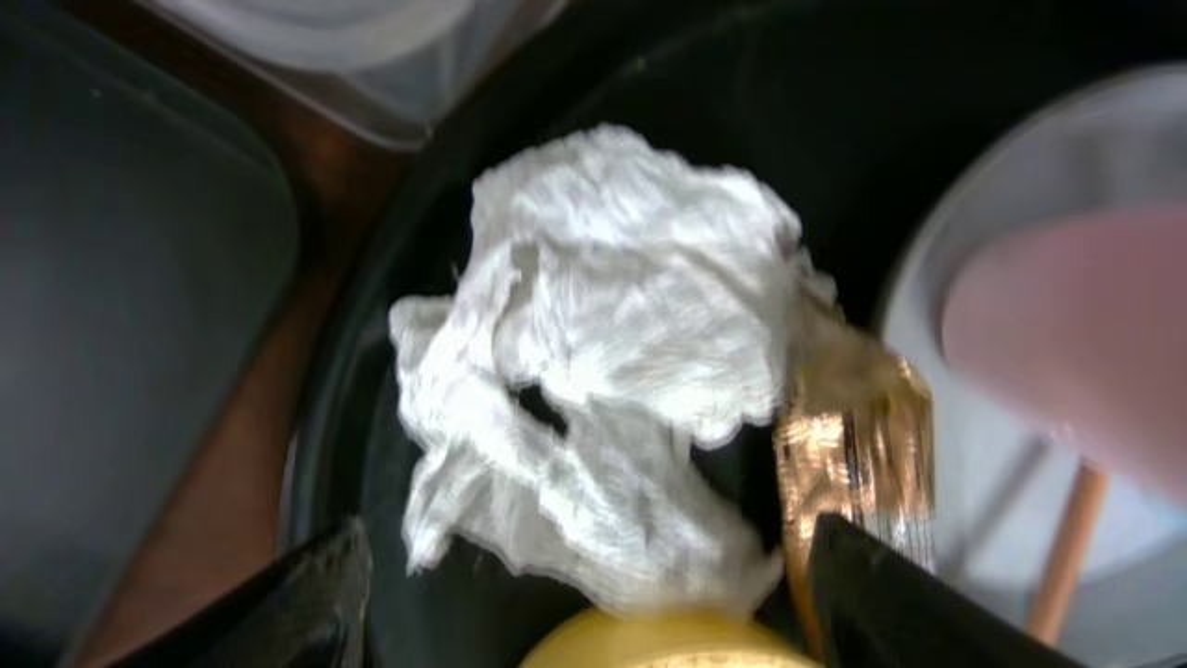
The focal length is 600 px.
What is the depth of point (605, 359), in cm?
14.6
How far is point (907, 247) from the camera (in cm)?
18.2
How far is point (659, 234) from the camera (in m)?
0.15
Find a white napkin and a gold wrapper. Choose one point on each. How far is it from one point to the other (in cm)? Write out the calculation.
White napkin: at (637, 277), depth ~ 14.5 cm
Gold wrapper: at (855, 423), depth ~ 15.1 cm
Offset across the image ~ 6.6 cm
Depth offset = 15.1 - 14.5 = 0.6 cm
Straight-line distance = sqrt(offset across the image**2 + depth offset**2) = sqrt(6.6**2 + 0.6**2) = 6.6 cm
